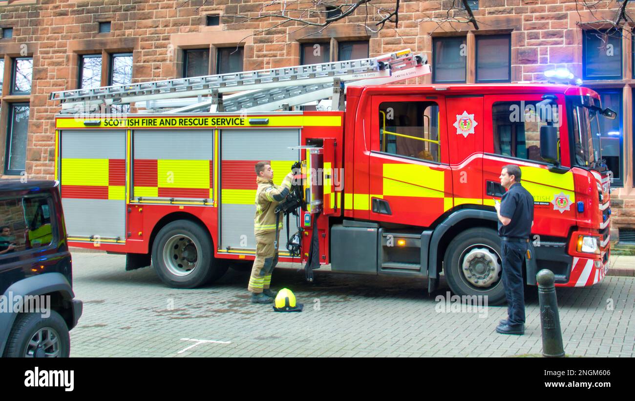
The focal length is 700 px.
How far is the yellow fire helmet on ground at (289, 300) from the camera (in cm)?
866.4
